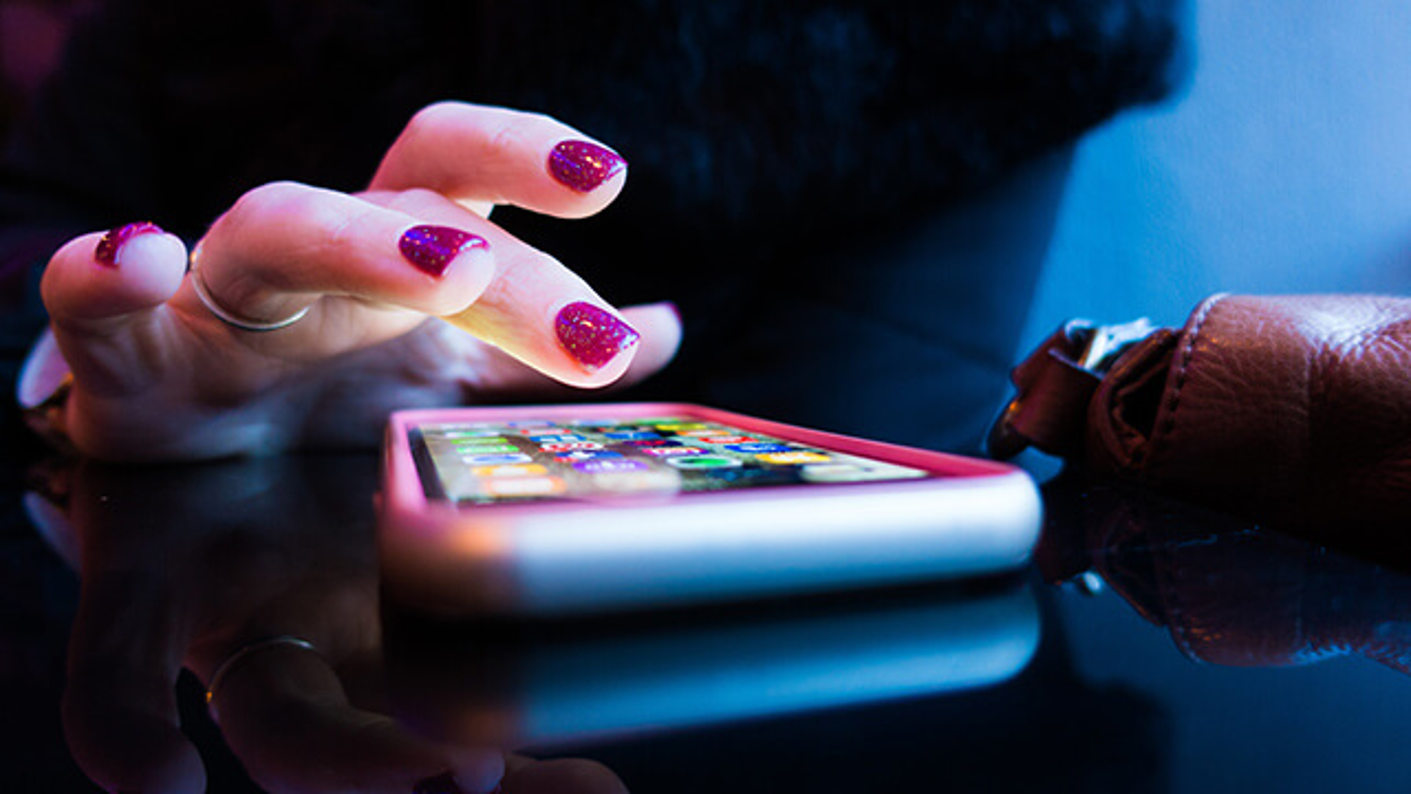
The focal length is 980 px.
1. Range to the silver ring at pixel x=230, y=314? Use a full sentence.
Measured from the camera, the silver ring at pixel x=230, y=314 is 17.2 cm away.
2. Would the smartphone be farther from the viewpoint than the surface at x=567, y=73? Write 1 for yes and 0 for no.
0
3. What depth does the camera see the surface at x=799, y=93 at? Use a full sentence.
The surface at x=799, y=93 lies at roughly 24.1 cm from the camera.
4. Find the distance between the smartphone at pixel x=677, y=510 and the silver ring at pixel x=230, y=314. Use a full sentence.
The distance of the smartphone at pixel x=677, y=510 from the silver ring at pixel x=230, y=314 is about 11.4 cm.
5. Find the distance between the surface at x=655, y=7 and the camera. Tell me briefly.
The surface at x=655, y=7 is at a depth of 22.8 cm.
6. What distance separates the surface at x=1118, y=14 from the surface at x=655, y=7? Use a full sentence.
The real-world distance between the surface at x=1118, y=14 and the surface at x=655, y=7 is approximately 10.7 cm.
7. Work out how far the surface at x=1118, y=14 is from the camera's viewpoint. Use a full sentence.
The distance from the camera to the surface at x=1118, y=14 comes out to 22.6 cm.
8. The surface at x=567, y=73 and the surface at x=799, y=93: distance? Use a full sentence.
A straight line from the surface at x=567, y=73 to the surface at x=799, y=93 would be 5.7 cm long.
